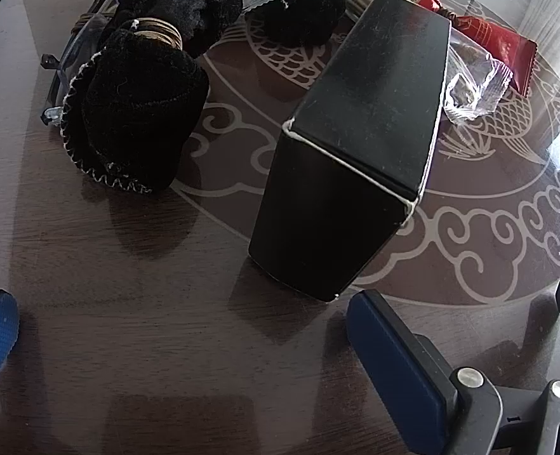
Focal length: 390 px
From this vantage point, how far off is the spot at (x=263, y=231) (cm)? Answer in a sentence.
From the lens, the spot at (x=263, y=231) is about 11.3 centimetres away.
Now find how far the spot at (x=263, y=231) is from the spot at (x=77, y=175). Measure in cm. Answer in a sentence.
The spot at (x=77, y=175) and the spot at (x=263, y=231) sit about 7.7 centimetres from each other.
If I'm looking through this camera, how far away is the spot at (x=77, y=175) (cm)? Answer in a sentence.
The depth of the spot at (x=77, y=175) is 13.4 centimetres.
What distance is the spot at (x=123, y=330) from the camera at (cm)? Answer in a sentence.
In this image, the depth of the spot at (x=123, y=330) is roughly 11.1 centimetres.
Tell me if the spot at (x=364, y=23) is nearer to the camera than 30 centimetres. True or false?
true
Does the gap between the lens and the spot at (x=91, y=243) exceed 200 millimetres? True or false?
false
